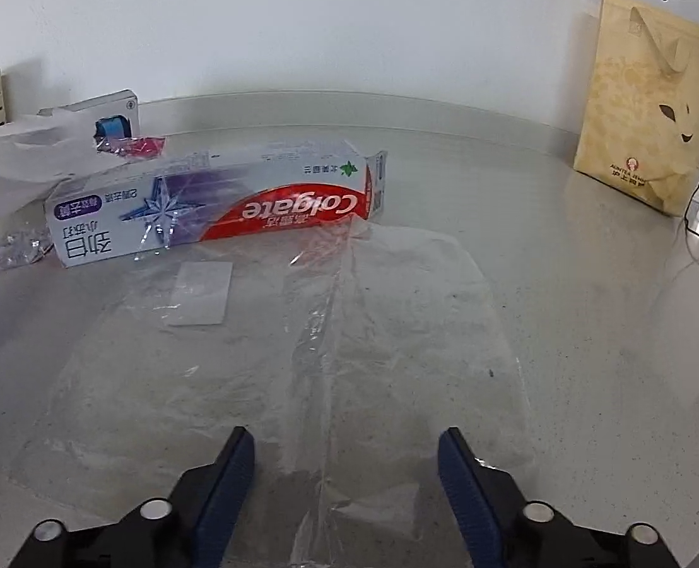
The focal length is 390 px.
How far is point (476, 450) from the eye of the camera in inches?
5.13

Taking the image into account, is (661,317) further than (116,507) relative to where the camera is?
Yes

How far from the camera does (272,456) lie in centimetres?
12.2

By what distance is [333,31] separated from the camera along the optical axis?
1.525 ft

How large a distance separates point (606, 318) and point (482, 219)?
0.130 metres

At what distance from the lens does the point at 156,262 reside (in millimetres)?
213

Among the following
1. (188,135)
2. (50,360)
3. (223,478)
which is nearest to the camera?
(223,478)

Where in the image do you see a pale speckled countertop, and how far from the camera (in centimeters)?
(622, 296), 24.1 centimeters

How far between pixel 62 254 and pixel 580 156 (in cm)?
69.9

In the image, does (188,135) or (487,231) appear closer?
(487,231)

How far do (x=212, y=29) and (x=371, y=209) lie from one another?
1.256 ft

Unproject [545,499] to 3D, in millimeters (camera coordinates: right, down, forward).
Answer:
(73, 76, 113)

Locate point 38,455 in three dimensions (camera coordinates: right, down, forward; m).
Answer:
(-0.121, 0.061, 0.103)

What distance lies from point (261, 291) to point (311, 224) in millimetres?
73

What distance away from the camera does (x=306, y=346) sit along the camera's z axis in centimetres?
16.8

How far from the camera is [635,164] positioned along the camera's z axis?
477 mm

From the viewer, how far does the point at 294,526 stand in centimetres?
10.2

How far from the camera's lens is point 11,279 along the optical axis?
191 millimetres
